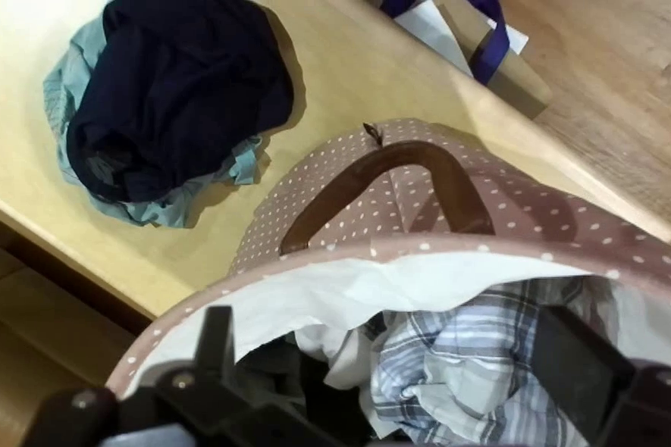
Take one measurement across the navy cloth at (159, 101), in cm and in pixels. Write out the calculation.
Physical span ≈ 22.5 cm
Endpoints: (82, 101), (292, 101)
Span in pixels = 292 - 82 = 210 px
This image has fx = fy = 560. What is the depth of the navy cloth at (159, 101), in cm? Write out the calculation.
Distance from the camera = focal length * physical span / span in pixels = 560 * 22.5 / 210 = 60.0 cm
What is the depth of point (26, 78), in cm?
73.1
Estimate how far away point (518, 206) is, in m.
0.294
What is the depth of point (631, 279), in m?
0.227
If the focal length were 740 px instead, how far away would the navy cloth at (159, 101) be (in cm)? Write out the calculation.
Distance from the camera = focal length * physical span / span in pixels = 740 * 22.5 / 210 = 79.3 cm
